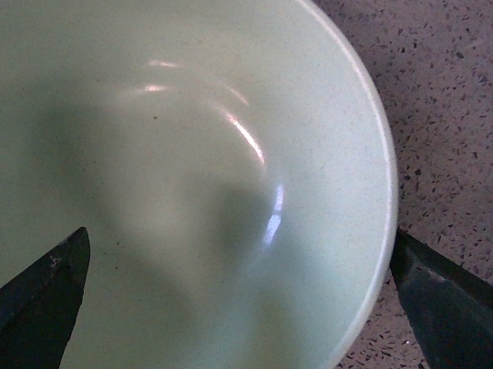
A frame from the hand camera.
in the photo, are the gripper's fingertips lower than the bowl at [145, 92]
yes
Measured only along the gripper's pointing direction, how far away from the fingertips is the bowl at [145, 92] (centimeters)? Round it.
7 centimeters
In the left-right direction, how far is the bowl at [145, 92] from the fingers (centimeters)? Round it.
3 centimeters left
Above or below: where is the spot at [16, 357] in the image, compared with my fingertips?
below
